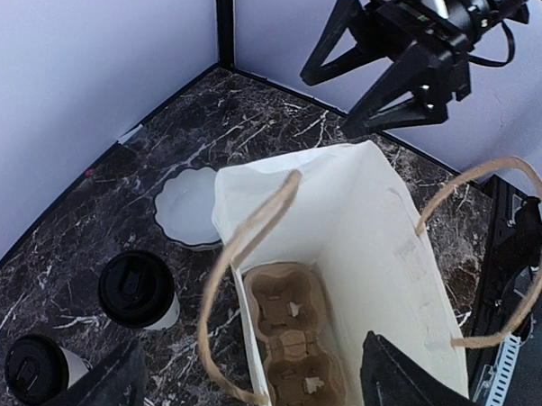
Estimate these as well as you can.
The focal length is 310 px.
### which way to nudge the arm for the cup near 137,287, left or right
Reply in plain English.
Left, that's it.

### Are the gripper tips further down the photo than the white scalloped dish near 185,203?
Yes.

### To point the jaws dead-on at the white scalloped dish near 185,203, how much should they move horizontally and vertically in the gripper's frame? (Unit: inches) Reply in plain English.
Go 4.0 inches to the left and 4.9 inches down.

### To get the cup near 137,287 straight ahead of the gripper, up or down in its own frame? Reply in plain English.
In gripper coordinates, the vertical direction toward the cup near 137,287 is down.

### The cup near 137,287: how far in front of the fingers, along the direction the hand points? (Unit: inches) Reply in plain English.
The cup near 137,287 is 6.8 inches ahead.

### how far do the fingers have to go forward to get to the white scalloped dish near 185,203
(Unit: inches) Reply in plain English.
Approx. 14.8 inches.

